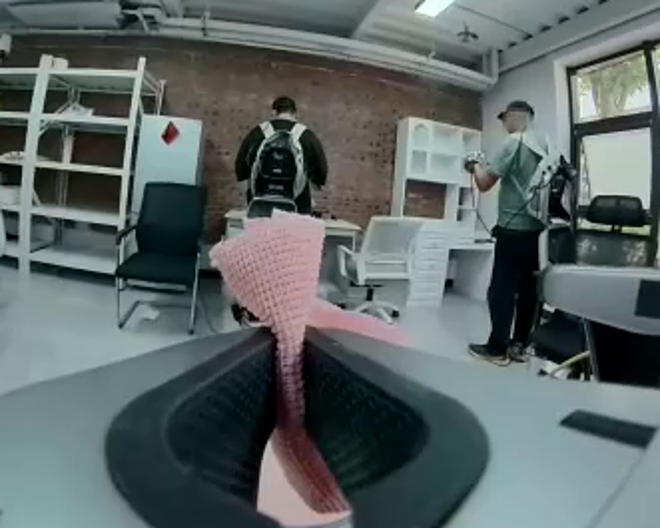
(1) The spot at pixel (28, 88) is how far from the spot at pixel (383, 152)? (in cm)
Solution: About 389.7 centimetres, straight-line.
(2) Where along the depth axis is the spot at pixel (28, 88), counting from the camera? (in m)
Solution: About 1.815 metres.
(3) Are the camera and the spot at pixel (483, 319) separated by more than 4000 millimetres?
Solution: Nope.
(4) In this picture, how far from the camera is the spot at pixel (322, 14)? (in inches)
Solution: Around 90.3 inches.
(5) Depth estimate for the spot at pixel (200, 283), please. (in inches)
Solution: I'd say 104.5 inches.
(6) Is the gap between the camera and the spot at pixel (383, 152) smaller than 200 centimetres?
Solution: Nope.
